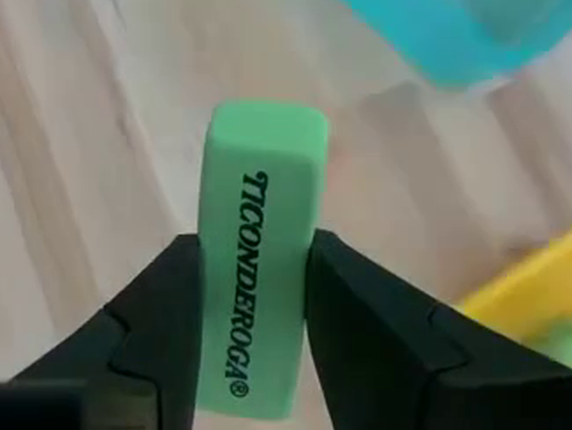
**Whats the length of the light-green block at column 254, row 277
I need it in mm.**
57 millimetres

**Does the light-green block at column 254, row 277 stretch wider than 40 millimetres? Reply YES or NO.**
NO

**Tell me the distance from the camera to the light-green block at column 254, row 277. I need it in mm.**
99 millimetres

